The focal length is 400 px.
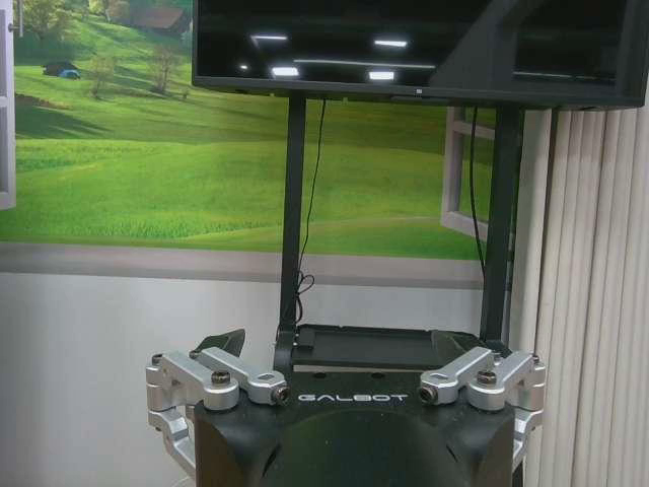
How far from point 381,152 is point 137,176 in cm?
67.0

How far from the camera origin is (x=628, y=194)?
0.98 meters

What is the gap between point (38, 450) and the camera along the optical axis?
3.709 feet

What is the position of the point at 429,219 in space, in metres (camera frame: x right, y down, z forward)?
(0.310, -0.077, 1.113)

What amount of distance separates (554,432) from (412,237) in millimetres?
622

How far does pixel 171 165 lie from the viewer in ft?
3.52

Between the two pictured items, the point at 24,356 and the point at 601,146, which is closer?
the point at 601,146

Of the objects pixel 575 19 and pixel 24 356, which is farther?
pixel 24 356

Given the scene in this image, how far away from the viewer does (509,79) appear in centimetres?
83.8

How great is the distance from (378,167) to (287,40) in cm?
41.5

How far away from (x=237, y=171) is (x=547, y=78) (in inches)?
30.14

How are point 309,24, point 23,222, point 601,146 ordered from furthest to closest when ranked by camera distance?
point 23,222 > point 601,146 > point 309,24

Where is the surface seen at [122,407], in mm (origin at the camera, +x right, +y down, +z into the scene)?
(-563, 459, 1127)

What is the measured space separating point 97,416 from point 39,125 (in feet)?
2.70

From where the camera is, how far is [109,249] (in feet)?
3.56

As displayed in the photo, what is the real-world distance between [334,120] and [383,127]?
0.452ft

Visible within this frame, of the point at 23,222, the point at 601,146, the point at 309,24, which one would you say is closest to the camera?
the point at 309,24

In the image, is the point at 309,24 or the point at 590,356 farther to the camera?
the point at 590,356

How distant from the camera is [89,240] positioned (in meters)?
1.08

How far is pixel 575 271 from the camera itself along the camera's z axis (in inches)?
38.98

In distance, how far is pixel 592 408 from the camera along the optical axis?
1018 mm

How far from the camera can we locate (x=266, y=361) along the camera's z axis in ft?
3.70

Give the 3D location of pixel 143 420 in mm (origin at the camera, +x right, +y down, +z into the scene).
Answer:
(-490, 485, 1101)
